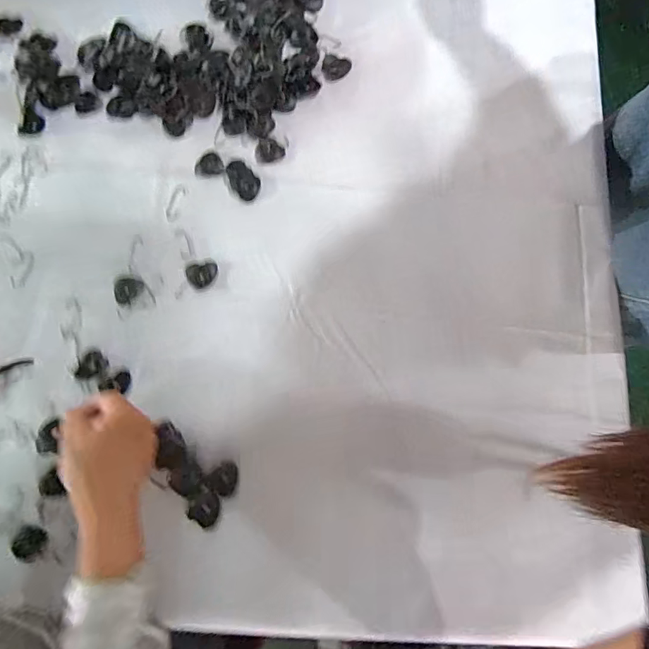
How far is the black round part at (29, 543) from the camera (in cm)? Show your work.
Endpoints: (10, 543), (47, 543)
Physical size ≈ 4.0 cm
Size in pixels = 47 - 10 = 37 px
Focal length ≈ 460 px
Depth = focal length * physical size / size in pixels = 460 * 4.0 / 37 = 49.7 cm
